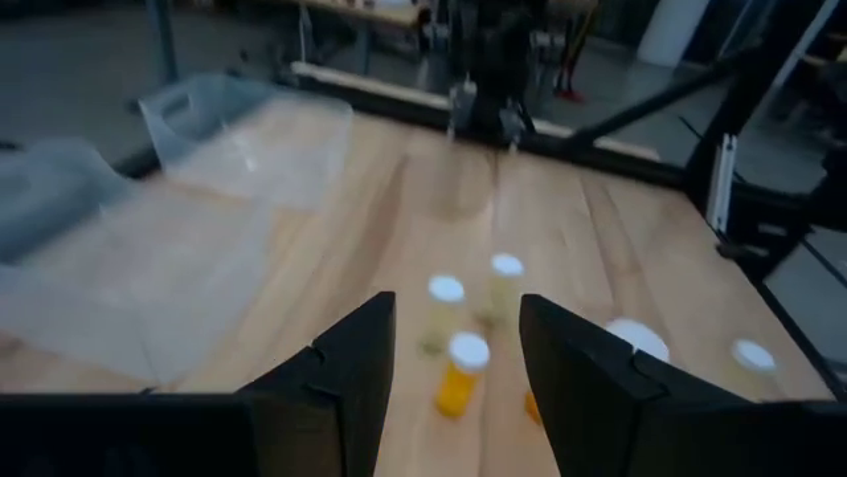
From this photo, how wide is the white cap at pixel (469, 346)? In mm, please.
26 millimetres, roughly.
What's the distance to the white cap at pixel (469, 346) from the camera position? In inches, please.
About 11.2 inches.
